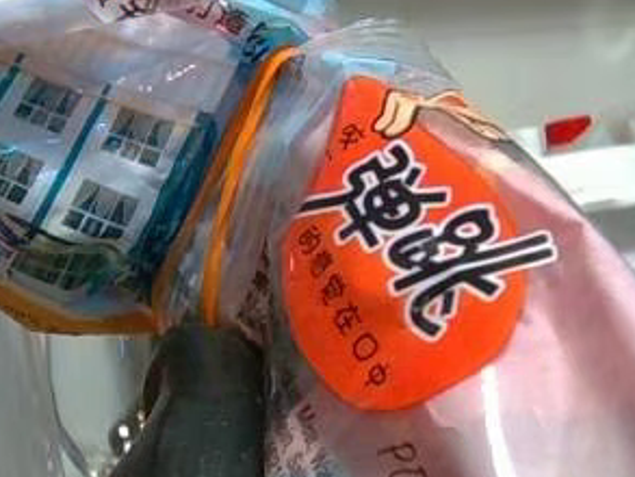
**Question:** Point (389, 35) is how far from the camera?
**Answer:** roughly 9.5cm

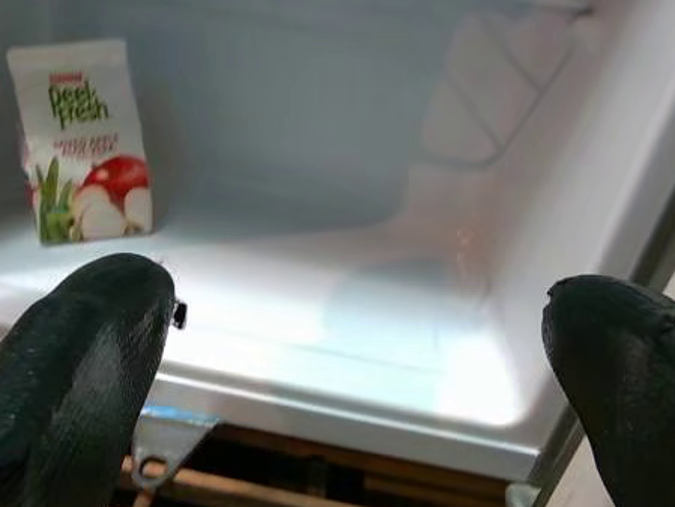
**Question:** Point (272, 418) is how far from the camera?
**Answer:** roughly 30.6cm

